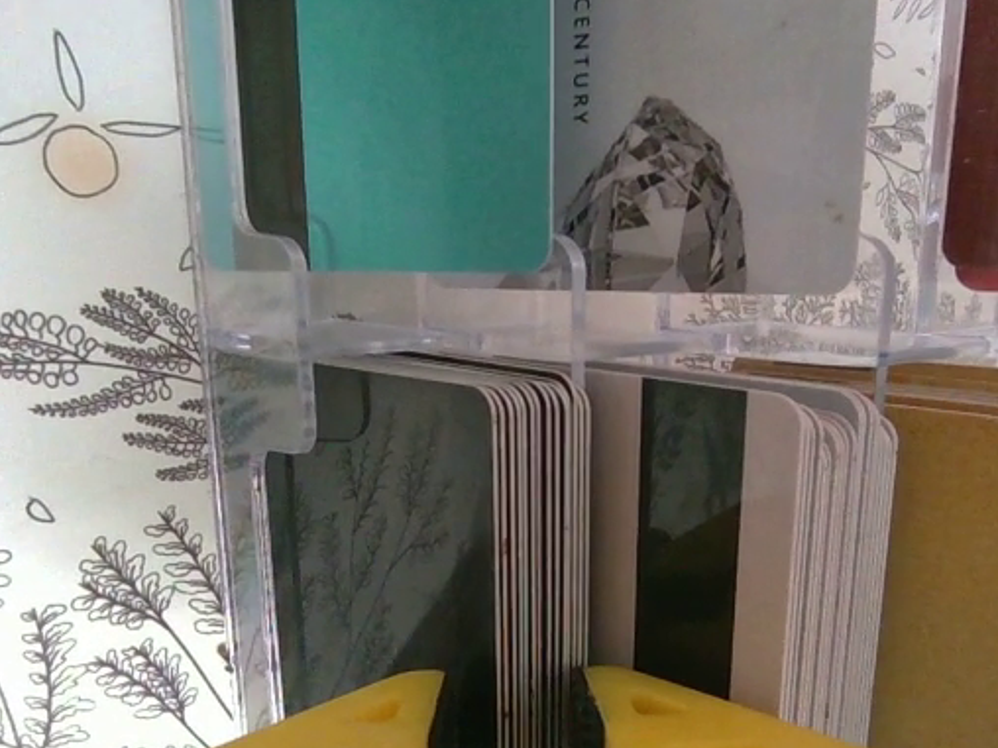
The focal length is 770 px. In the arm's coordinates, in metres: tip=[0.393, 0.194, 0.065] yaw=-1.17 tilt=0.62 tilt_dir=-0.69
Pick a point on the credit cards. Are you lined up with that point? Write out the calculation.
Credit cards: at (529, 533)
Going straight down, the gripper lands at: (514, 703)
Offset right in the picture: about -0.001 m
Offset up in the picture: about 0.023 m
Picture right, in the arm's axes = (cos(yaw), sin(yaw)) = (cos(-1.17), sin(-1.17)) = (0.390, -0.921)
Picture up, in the arm's axes = (-sin(yaw), cos(yaw)) = (0.921, 0.390)
Move = offset right * picture right + offset up * picture up = -0.001 * (0.390, -0.921) + 0.023 * (0.921, 0.390) = (0.021, 0.010) m
New position = tip + move = (0.393, 0.194) + (0.021, 0.010) = (0.414, 0.204) m
Distance to move = sqrt(0.021^2 + 0.010^2) = 0.023 m
Lined up (within 0.02 m)? 0.023 >= 0.02, so no
